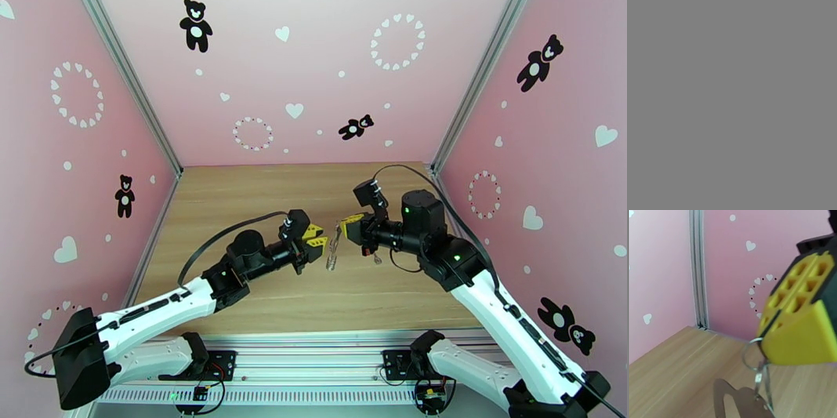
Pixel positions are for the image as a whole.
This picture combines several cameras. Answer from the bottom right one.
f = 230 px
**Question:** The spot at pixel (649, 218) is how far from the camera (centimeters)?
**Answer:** 63.6 cm

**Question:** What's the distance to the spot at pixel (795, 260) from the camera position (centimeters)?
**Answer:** 14.1 cm

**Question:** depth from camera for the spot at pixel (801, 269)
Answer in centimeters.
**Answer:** 13.2 cm

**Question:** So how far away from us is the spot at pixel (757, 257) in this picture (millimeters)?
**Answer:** 710 mm

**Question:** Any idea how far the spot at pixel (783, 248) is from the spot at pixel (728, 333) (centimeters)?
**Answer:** 40.1 cm

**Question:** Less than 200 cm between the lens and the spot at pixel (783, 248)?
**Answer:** Yes

